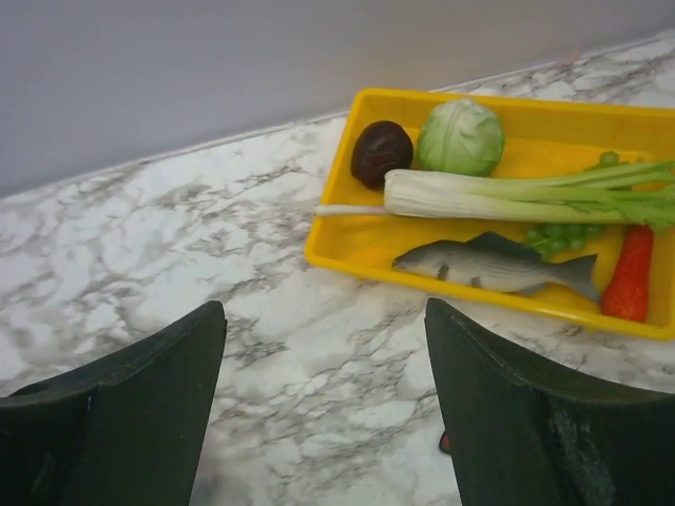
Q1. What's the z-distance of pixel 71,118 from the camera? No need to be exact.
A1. I'd estimate 59 cm.

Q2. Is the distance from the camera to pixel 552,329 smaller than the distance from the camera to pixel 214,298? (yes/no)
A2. Yes.

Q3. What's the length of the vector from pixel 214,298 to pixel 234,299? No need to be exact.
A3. The distance is about 3 cm.

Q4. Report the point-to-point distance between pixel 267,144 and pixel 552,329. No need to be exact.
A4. About 46 cm, straight-line.

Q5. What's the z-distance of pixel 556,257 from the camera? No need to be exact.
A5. 45 cm, roughly.

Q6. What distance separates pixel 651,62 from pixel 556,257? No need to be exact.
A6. They're about 30 cm apart.

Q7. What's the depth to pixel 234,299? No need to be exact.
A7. 55 cm or so.

